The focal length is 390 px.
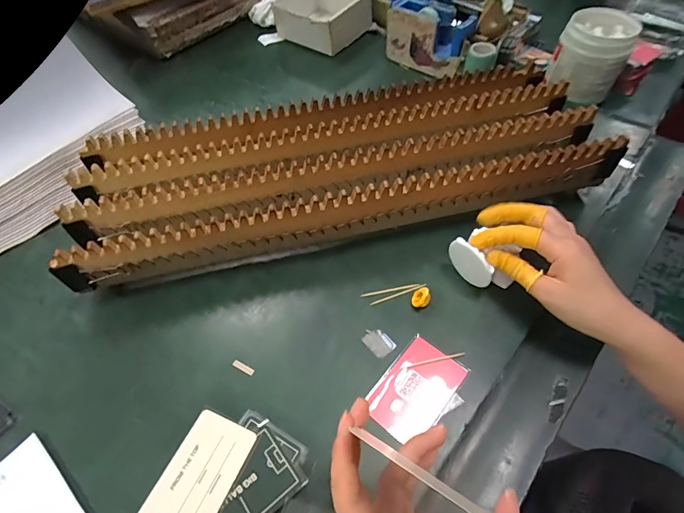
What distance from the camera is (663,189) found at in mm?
481

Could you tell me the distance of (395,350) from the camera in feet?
1.193

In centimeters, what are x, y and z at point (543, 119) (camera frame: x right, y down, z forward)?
(22.6, -15.3, 43.5)

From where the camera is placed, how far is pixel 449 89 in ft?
1.636

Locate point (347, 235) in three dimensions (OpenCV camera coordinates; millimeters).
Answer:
(6, -23, 419)

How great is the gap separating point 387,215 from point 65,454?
14.03 inches

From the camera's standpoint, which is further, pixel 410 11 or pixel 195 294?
pixel 410 11

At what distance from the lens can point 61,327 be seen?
39.1 centimetres

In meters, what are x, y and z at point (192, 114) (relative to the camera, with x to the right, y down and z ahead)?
(-0.228, -0.217, 0.591)

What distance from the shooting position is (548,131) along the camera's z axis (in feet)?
1.430

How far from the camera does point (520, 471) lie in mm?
310

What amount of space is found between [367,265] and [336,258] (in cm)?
3.7

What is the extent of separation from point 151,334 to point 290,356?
0.141 meters

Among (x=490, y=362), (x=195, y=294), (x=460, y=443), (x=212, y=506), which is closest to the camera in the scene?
(x=212, y=506)

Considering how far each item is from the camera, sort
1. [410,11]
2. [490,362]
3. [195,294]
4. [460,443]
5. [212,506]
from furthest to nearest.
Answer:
[410,11] → [195,294] → [490,362] → [460,443] → [212,506]

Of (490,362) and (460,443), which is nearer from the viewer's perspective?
(460,443)

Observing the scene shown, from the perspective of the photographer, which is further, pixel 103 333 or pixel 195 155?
pixel 195 155

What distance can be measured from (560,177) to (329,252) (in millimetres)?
266

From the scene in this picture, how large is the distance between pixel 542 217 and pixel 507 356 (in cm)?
13.3

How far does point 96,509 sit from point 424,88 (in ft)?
1.762

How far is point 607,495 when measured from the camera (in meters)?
0.321

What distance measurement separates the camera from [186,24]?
2.239 feet

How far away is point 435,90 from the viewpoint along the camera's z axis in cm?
49.6
